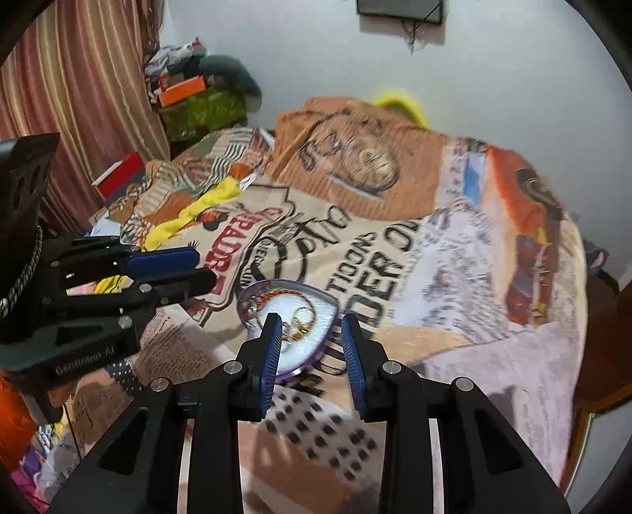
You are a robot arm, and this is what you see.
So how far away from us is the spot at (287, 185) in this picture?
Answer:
0.47 m
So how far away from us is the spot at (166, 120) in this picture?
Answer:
1.25 m
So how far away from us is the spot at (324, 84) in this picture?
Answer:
1.11 m
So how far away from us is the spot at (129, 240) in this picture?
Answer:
0.59 m
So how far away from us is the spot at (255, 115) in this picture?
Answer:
1.48 m
